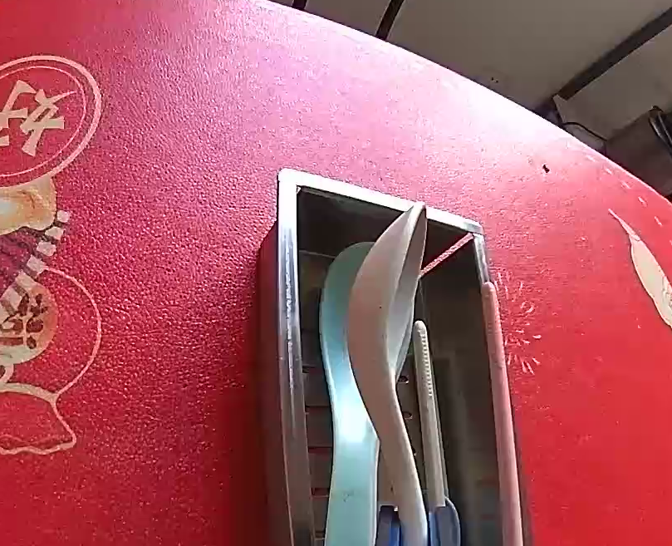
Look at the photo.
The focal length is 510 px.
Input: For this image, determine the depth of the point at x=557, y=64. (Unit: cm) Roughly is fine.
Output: 117 cm.
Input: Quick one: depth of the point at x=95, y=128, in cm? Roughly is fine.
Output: 21 cm.
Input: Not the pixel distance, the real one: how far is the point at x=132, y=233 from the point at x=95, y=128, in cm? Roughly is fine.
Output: 6 cm.
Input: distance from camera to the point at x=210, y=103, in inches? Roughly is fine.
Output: 10 in.
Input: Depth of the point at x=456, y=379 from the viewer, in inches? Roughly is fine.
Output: 8 in.
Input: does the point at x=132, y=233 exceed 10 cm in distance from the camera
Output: Yes.
